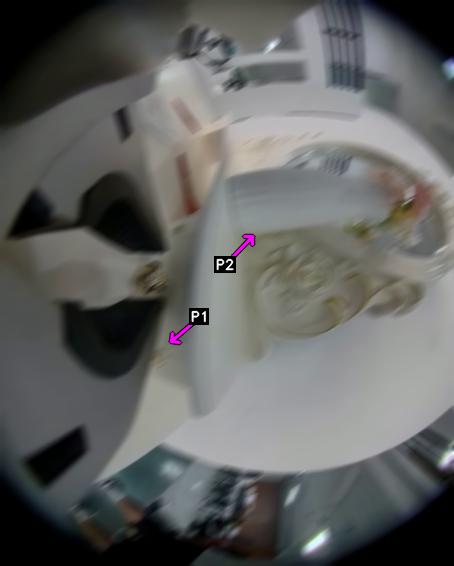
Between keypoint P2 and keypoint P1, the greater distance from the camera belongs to keypoint P2.
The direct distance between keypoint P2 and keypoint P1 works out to 21.4 centimetres.
